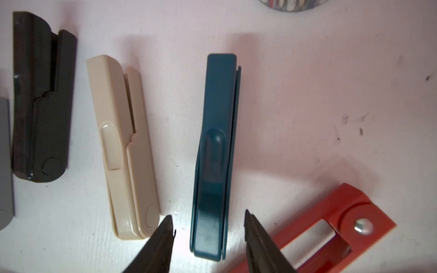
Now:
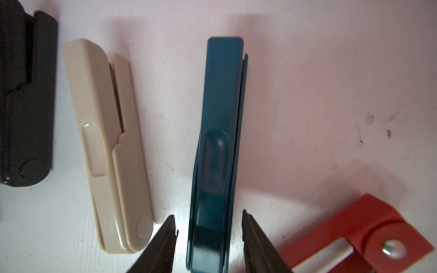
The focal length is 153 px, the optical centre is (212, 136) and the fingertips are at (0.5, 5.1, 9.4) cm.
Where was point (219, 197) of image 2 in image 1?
[217, 185]
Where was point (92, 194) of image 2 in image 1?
[108, 186]
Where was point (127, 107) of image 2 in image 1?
[138, 111]
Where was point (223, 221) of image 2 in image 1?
[222, 207]
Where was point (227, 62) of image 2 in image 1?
[223, 73]
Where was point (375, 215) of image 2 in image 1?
[349, 199]
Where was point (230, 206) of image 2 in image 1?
[227, 193]
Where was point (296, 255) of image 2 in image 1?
[285, 238]
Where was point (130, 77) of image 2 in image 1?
[140, 86]
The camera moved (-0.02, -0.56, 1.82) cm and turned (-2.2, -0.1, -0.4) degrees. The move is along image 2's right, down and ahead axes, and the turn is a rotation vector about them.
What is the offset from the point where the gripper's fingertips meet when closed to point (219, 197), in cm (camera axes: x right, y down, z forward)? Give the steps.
In image 1: (217, 185)
Lens distortion: small
Corrected for the turn = (217, 185) rotated by (2.2, 0.1, 0.4) degrees = (217, 179)
Parallax in y = 179 - 197 = -18 px
Pixels from centre = 179 - 136 = 43 px
Depth = (focal length * move down - pixels from centre * move ahead) / parallax = (153 * (-0.56) - 43 * 1.82) / (-18) = (-85.68 - 78.26) / (-18) = -163.94 / (-18) = 9.1 cm
Right of the camera ~ 0.4 cm
Down from the camera ~ 3.4 cm
Offset = (right, down, depth) - fingertips = (0.4, 3.4, 9.1) - (0.5, 5.1, 9.4) = (-0.1, -1.7, -0.3) cm
Would closing now pinch that exact spot? maybe
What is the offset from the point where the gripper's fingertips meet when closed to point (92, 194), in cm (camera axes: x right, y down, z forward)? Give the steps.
In image 1: (108, 186)
Lens distortion: small
Corrected for the turn = (108, 186) rotated by (2.2, 0.1, 0.4) degrees = (109, 179)
Parallax in x = 109 - 92 = 17 px
Pixels from centre = 109 - 212 = -103 px
Depth = (focal length * move right - pixels from centre * move ahead) / parallax = (153 * (-0.02) - (-103) * 1.82) / 17 = (-3.06 - (-187.46)) / 17 = 184.4 / 17 = 10.8 cm
Right of the camera ~ -8.5 cm
Down from the camera ~ 3.8 cm
Offset = (right, down, depth) - fingertips = (-8.5, 3.8, 10.8) - (0.5, 5.1, 9.4) = (-9.0, -1.3, 1.4) cm
Would closing now pinch that exact spot? no
